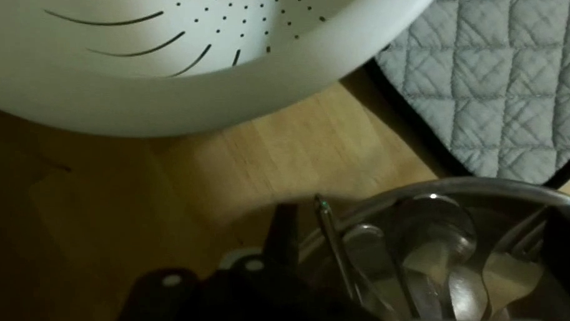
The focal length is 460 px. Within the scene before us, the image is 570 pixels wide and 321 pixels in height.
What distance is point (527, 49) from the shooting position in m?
0.28

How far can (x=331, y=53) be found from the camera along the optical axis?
0.15 metres

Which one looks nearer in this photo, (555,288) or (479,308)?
(555,288)

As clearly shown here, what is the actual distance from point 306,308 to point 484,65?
24.1 centimetres

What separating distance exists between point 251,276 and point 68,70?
4.22 inches

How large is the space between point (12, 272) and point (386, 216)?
0.29m

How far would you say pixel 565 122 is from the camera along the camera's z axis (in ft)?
0.88

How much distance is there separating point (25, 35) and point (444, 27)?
8.95 inches

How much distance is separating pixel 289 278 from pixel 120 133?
8.7 cm

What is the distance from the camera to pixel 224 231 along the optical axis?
322 mm

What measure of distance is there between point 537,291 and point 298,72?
163 millimetres

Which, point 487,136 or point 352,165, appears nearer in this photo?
point 487,136

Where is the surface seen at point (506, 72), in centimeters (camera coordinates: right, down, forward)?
(13.9, -5.6, 27.7)

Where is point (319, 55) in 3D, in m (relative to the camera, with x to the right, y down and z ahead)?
(0.012, -0.034, 0.151)

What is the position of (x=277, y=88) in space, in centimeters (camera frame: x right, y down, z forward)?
(-0.2, -2.4, 15.4)

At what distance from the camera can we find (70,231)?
0.34m

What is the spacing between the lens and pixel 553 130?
0.888 ft

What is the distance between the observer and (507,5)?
27.8 centimetres

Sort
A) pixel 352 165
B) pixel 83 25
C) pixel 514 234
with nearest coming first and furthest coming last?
pixel 514 234, pixel 83 25, pixel 352 165

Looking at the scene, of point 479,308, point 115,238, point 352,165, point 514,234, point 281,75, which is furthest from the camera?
point 115,238

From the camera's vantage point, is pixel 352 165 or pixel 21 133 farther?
pixel 21 133

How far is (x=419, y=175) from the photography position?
0.987 feet

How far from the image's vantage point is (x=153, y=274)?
111mm
